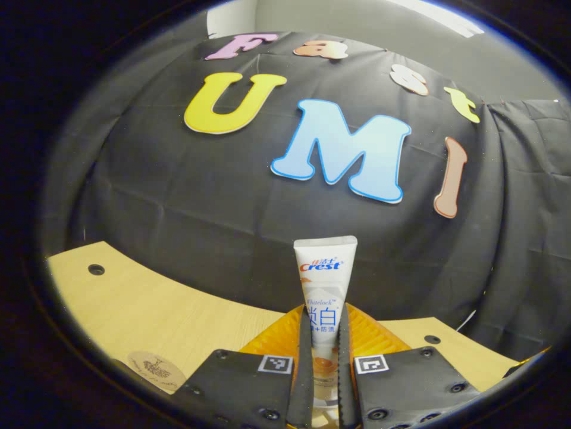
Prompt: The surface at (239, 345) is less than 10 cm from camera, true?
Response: No.

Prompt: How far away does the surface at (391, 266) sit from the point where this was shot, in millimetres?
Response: Approximately 538 mm.

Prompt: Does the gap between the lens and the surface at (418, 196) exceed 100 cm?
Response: No.

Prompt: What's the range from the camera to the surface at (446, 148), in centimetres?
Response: Approximately 53.0 cm.

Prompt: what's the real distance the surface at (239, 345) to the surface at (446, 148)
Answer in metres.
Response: Approximately 1.004 m.

